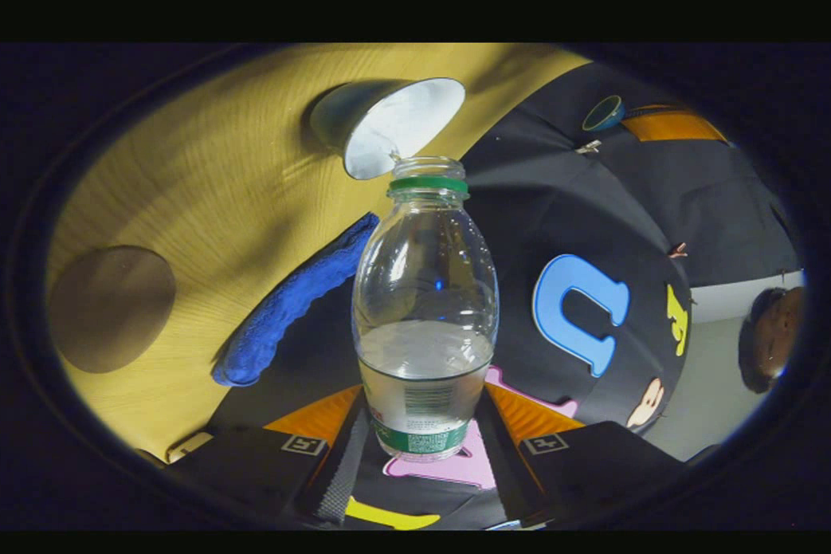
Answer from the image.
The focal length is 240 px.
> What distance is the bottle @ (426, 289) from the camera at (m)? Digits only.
0.090
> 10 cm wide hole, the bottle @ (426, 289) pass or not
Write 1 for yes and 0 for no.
1
